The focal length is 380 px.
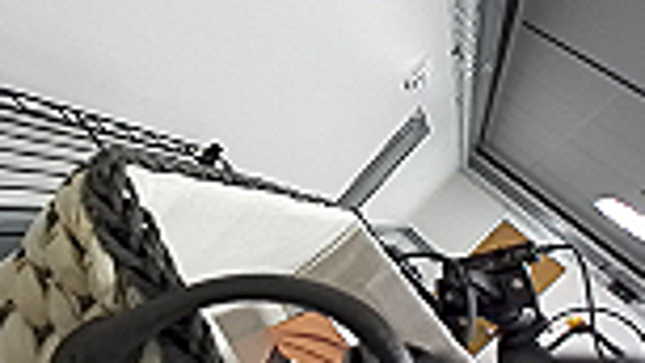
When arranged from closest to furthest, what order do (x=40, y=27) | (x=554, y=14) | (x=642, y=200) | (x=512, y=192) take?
1. (x=40, y=27)
2. (x=554, y=14)
3. (x=642, y=200)
4. (x=512, y=192)

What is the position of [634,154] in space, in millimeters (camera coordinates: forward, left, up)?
(2231, -1782, 155)

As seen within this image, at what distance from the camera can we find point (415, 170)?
275.9 cm

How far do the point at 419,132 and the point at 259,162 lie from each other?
1217 millimetres

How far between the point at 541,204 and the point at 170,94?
4.157 meters

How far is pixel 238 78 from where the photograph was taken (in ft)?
2.663

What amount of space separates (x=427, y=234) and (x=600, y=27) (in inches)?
116.40

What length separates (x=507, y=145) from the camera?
3728 millimetres

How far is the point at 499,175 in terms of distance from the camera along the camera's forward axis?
414.6cm

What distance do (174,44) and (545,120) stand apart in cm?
272.4

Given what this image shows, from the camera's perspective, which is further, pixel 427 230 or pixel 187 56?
pixel 427 230

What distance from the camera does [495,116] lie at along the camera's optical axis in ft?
11.017

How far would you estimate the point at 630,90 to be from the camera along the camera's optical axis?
5.945ft

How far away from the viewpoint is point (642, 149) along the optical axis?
2126 millimetres

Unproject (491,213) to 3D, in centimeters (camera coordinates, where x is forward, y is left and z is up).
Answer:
(417.5, -183.1, -34.7)

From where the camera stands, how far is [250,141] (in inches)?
40.04

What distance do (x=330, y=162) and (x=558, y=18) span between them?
4.122 ft

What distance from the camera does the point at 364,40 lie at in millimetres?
1064

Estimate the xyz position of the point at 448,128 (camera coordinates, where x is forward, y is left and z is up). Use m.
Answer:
(2.567, -0.839, 0.349)

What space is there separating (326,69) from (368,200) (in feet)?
4.837

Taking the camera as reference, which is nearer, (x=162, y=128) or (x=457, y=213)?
(x=162, y=128)

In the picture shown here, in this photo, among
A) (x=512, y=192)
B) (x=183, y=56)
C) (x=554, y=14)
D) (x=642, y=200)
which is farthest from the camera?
(x=512, y=192)

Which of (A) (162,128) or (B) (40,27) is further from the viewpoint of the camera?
(A) (162,128)
